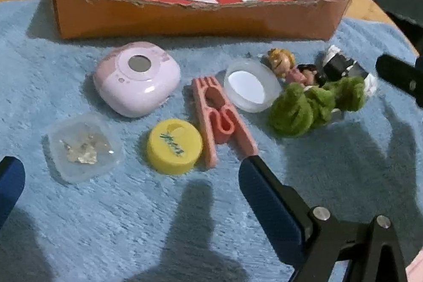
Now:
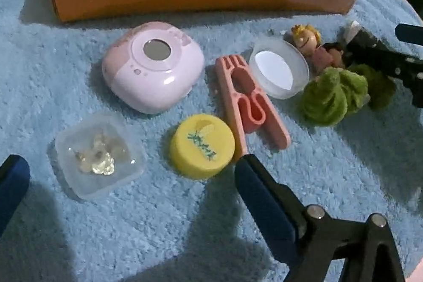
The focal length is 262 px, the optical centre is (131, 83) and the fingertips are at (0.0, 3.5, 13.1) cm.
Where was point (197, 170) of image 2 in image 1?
[166, 164]
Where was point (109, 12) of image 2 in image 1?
[104, 33]
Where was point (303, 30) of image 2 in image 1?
[278, 53]
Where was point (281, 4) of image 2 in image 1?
[261, 30]
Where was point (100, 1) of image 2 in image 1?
[97, 22]
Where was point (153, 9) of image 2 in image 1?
[143, 31]
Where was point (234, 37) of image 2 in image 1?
[213, 59]
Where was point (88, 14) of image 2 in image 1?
[85, 33]
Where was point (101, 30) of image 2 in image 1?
[97, 47]
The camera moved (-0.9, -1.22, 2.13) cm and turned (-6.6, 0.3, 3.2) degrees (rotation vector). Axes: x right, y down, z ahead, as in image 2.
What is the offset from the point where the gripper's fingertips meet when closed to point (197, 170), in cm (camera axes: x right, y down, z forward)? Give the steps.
In image 1: (166, 164)
Lens distortion: small
Without the rotation = (166, 164) rotated by (6.6, -0.3, -3.2) degrees = (167, 130)
Disparity in y = 130 - 170 = -40 px
Pixels from centre = 130 - 83 = 47 px
Depth = (focal length * move down - pixels from centre * move ahead) / disparity = (262 * (-1.22) - 47 * 2.13) / (-40) = (-319.64 - 100.11) / (-40) = -419.75 / (-40) = 10.5 cm
Right of the camera ≈ 2.8 cm
Down from the camera ≈ 3.7 cm
From the fingertips = (right, down, depth) - fingertips = (2.8, 3.7, 10.5) - (0.0, 3.5, 13.1) = (2.8, 0.2, -2.6) cm
Would the fingertips close on that exact spot? maybe
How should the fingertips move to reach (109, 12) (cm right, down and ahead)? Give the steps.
In image 1: (104, 33)
Lens distortion: small
Without the rotation = (104, 33) rotated by (6.6, -0.3, -3.2) degrees = (98, 3)
Disparity in x = 98 - 109 = -11 px
Pixels from centre = 98 - 131 = -33 px
Depth = (focal length * move right - pixels from centre * move ahead) / disparity = (262 * (-0.9) - (-33) * 2.13) / (-11) = (-235.8 - (-70.29)) / (-11) = -165.51 / (-11) = 15.0 cm
Right of the camera = (x - centre x) * depth / focal length = (109 - 131) * 15.0 / 262 = -1.3 cm
Down from the camera = (y - centre y) * depth / focal length = (12 - 83) * 15.0 / 262 = -4.1 cm
From the fingertips = (right, down, depth) - fingertips = (-1.3, -4.1, 15.0) - (0.0, 3.5, 13.1) = (-1.3, -7.6, 1.9) cm
Would the fingertips close on that exact spot? no
